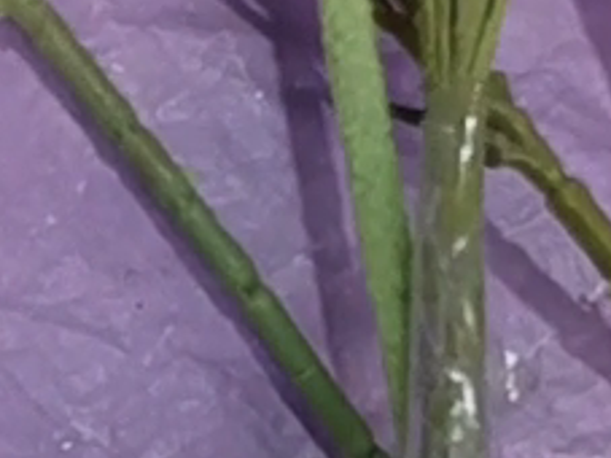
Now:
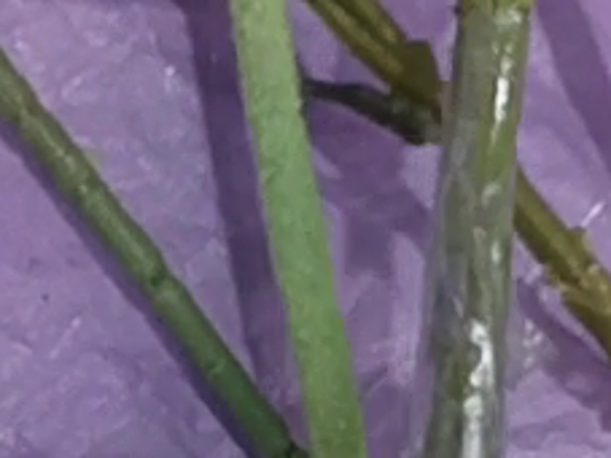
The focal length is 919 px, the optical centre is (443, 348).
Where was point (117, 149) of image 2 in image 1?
[208, 167]
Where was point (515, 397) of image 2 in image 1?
[581, 406]
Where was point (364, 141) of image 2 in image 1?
hidden
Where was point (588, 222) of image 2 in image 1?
out of view
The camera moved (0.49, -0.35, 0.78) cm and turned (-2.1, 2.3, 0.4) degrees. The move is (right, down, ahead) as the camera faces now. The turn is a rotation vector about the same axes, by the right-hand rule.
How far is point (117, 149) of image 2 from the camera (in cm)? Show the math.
Match in image 1: (208, 167)
Lens distortion: too large to triangulate
Depth by eye ~ 11.4 cm
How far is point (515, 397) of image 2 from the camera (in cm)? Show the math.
Match in image 1: (581, 406)
Lens distortion: small
With the camera's turn undone = (581, 406) rotated by (2.1, -2.3, -0.4) degrees = (544, 371)
Shift in x = 544 - 515 = 29 px
Pixels from centre = 544 - 443 = 101 px
Depth = (focal length * move right - pixels from centre * move ahead) / shift = (919 * 0.49 - 101 * 0.78) / 29 = (450.31 - 78.78) / 29 = 371.53 / 29 = 12.8 cm
